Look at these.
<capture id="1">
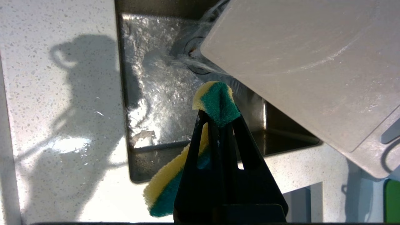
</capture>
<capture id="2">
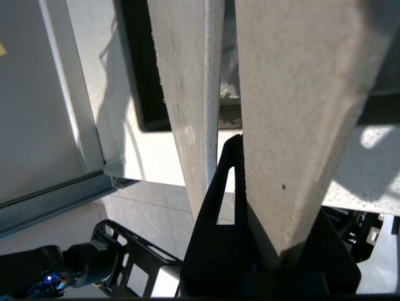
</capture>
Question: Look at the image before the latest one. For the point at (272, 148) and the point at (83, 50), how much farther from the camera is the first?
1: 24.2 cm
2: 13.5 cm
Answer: 2

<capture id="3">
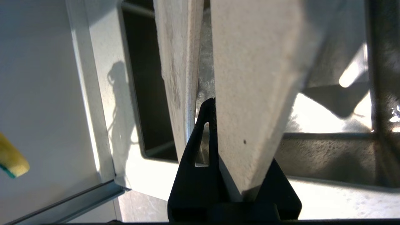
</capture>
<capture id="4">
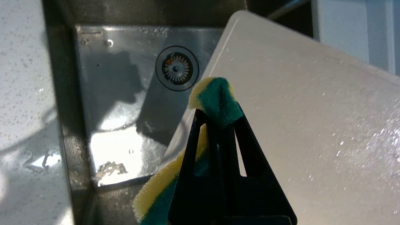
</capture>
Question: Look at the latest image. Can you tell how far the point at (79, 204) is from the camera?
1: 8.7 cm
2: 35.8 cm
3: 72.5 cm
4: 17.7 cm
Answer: 2

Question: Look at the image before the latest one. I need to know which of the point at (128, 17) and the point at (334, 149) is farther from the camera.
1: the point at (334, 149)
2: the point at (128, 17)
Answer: 2

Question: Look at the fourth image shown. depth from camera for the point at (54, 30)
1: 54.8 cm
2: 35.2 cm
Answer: 2

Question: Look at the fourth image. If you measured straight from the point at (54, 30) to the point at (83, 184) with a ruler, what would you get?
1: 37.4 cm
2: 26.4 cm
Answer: 2

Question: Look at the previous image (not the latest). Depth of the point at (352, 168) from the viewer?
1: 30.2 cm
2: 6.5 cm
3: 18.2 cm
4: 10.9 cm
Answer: 1

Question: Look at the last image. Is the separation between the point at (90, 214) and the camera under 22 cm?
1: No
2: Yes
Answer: 1

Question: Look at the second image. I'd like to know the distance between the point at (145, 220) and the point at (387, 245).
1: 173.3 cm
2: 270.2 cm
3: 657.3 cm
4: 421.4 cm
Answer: 1

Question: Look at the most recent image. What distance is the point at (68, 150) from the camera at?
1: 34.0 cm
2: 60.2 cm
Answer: 1

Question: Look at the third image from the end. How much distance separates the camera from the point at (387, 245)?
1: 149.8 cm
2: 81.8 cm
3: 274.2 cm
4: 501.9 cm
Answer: 2

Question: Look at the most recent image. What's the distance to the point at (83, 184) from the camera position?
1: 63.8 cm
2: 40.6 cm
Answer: 2

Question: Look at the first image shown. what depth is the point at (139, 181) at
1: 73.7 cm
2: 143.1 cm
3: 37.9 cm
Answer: 3

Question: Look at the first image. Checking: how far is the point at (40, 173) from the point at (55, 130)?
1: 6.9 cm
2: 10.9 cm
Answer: 1

